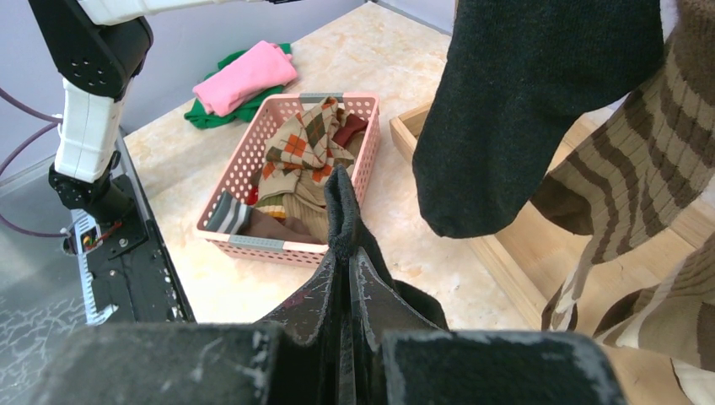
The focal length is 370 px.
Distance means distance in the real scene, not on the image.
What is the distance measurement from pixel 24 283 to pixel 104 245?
140mm

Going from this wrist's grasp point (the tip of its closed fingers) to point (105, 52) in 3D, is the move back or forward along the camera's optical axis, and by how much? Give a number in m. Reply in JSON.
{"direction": "forward", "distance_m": 0.210}

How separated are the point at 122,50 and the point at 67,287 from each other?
41.7 centimetres

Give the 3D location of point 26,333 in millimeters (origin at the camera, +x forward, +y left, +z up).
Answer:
(538, 494, -192)

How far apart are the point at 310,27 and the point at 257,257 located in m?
0.708

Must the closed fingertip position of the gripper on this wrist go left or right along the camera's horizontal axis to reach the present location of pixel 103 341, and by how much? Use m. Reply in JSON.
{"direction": "left", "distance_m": 0.019}

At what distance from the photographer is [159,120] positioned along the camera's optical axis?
825 mm

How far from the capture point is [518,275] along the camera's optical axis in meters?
0.401

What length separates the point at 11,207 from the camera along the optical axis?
2.397ft

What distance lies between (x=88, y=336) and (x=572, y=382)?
43mm

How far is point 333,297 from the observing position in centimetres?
9.7

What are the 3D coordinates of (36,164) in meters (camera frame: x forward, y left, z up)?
(0.795, 0.709, 0.088)

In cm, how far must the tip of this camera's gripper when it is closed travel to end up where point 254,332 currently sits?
11.7

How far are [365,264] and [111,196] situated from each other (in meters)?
0.649

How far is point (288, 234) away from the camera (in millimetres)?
494

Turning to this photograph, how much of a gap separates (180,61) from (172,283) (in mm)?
557

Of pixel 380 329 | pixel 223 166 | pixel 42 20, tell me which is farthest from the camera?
pixel 223 166

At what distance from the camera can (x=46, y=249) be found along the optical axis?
63.9 centimetres

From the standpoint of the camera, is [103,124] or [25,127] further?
[25,127]

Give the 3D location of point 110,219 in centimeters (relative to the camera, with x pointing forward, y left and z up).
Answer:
(62.8, 43.1, -2.6)

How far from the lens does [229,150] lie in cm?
71.1

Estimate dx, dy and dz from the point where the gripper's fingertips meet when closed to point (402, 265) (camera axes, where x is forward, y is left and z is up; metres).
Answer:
(0.345, -0.065, -0.061)

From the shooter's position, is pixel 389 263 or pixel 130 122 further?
pixel 130 122

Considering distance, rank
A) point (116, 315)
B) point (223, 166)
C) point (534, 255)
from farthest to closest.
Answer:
point (223, 166) > point (116, 315) > point (534, 255)

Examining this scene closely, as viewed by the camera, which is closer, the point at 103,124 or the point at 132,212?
the point at 103,124

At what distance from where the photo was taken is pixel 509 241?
0.477m

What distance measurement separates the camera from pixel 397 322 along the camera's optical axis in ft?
0.251
